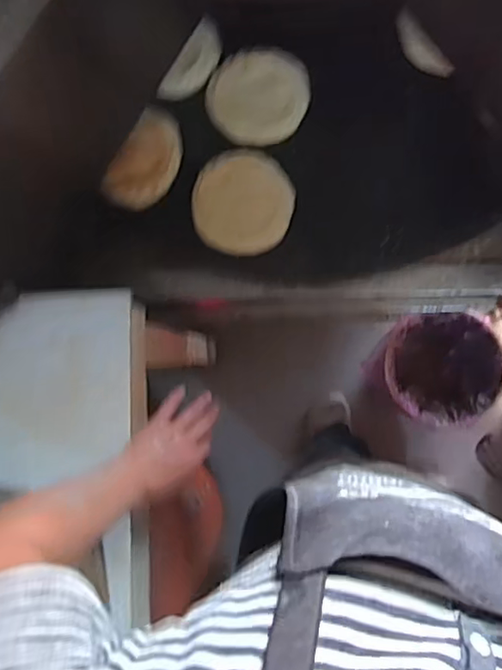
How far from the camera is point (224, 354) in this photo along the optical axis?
1.388m

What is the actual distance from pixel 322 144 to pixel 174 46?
0.228 metres

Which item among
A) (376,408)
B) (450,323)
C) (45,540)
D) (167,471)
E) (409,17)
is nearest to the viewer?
(45,540)

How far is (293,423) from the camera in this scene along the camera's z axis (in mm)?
1369

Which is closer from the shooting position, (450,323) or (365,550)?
(365,550)

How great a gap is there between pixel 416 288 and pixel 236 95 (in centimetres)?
36.2

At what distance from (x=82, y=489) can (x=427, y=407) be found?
856 millimetres

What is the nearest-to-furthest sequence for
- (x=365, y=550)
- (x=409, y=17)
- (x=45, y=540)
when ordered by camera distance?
(x=365, y=550) → (x=45, y=540) → (x=409, y=17)

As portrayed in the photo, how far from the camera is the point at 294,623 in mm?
262

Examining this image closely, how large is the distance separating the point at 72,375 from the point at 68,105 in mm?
297

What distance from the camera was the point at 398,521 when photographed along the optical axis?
0.309 metres

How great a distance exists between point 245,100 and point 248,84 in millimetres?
22

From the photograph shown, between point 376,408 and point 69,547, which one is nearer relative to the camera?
point 69,547

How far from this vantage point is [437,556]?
29.3 centimetres

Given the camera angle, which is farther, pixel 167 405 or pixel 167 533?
pixel 167 533

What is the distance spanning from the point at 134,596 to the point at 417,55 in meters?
0.740

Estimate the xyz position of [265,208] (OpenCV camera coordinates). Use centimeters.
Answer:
(1.9, -16.6, 73.6)

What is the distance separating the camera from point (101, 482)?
19.93 inches

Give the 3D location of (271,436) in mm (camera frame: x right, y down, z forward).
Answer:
(51, 249, 1407)

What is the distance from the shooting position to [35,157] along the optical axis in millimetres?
604

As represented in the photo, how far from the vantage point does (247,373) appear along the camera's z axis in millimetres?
1382

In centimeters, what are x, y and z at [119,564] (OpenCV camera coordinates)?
(-14.3, 25.2, 63.8)

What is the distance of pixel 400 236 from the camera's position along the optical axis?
77.9 centimetres
